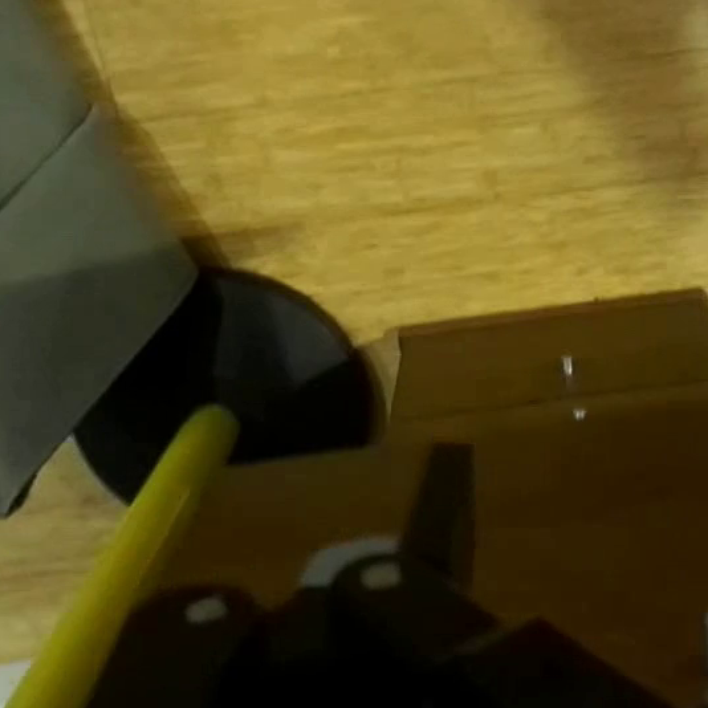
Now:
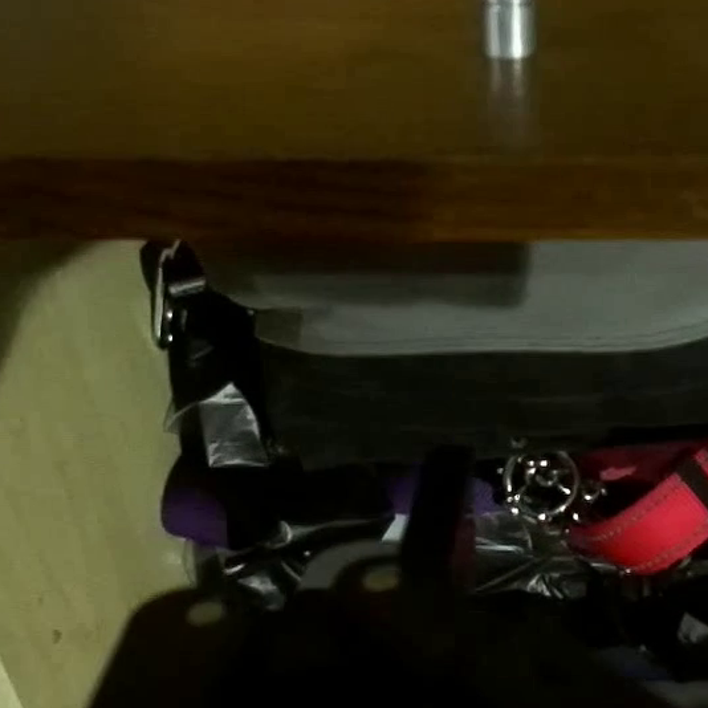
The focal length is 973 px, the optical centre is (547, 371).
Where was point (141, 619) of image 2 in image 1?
on the gripper
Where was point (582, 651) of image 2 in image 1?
on the gripper
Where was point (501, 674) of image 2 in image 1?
on the gripper
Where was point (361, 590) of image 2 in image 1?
on the gripper
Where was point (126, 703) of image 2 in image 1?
on the gripper
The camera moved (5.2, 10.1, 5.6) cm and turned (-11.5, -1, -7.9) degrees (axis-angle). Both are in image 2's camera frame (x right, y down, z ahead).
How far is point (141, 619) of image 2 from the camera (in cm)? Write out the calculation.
Match in image 1: it moves with the camera, so can't triangulate
Depth ~ 10.7 cm
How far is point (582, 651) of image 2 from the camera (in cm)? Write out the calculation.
Match in image 1: it moves with the camera, so can't triangulate
Depth ~ 9.5 cm
